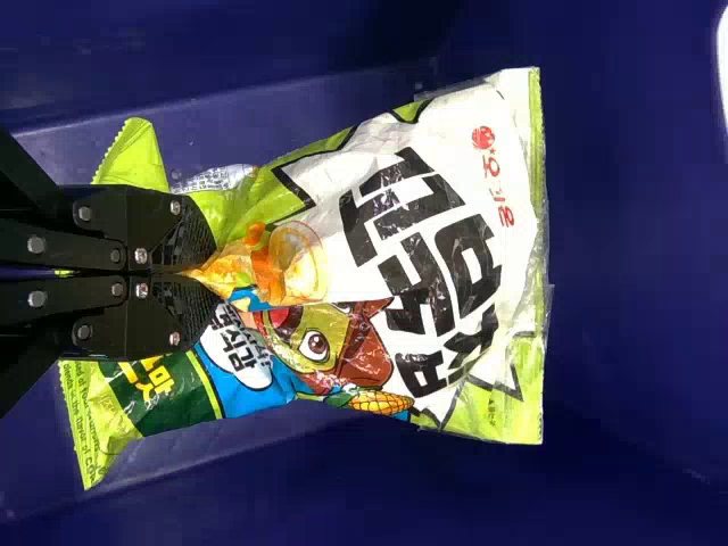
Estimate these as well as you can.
Prompt: So how far away from us is pixel 297,63 in this picture?
Response: ~266 millimetres

Prompt: What's the as-the-crow-flies distance from pixel 297,63 to pixel 415,487?
Response: ~256 millimetres

Prompt: i need the depth for pixel 704,151
Response: ~184 millimetres

Prompt: Tell me how far into the scene pixel 195,131 sits, measured from the camera.
Response: ~268 millimetres

Prompt: Find the depth of pixel 570,160.
Response: ~256 millimetres

